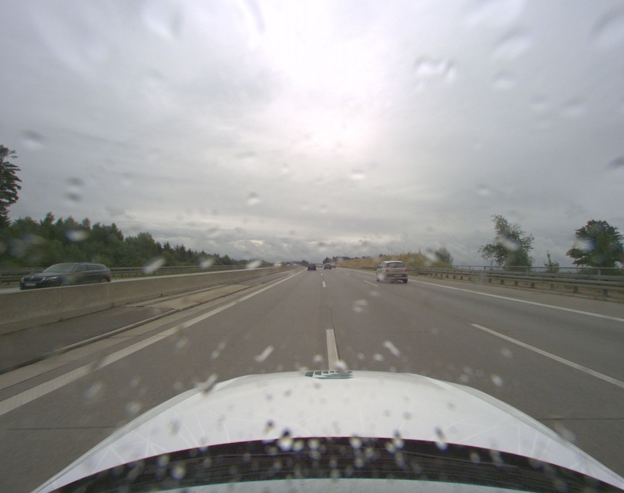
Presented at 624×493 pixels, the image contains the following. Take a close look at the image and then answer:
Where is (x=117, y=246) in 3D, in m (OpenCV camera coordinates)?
(-44.79, 0.08, 69.86)

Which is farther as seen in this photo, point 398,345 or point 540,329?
point 540,329

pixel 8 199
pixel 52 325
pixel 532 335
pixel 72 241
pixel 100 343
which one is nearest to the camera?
pixel 532 335

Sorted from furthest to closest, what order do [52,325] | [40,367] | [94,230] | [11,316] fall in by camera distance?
[94,230], [52,325], [11,316], [40,367]

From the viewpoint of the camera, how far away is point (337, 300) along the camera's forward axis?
1186cm

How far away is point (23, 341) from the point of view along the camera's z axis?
6112mm

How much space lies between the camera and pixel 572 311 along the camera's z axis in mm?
8172

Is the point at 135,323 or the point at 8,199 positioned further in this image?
the point at 8,199

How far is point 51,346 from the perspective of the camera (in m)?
5.75

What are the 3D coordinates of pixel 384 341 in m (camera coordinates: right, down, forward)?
(1.39, 1.78, 5.35)

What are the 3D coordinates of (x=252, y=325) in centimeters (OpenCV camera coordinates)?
(-147, 196, 728)

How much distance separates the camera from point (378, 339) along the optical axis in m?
5.54

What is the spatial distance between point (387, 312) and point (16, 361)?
26.8 ft

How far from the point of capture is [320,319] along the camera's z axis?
7.86m

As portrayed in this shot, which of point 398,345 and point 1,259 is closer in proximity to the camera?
point 398,345

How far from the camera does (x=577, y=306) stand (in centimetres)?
914

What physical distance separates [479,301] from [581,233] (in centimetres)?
8602

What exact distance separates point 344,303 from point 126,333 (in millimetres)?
6804

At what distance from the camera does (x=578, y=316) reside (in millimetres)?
7492

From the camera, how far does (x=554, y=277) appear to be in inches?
542

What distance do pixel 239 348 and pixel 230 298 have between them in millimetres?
8388

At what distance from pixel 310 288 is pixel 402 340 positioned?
12.5 meters

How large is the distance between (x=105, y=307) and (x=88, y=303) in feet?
2.22
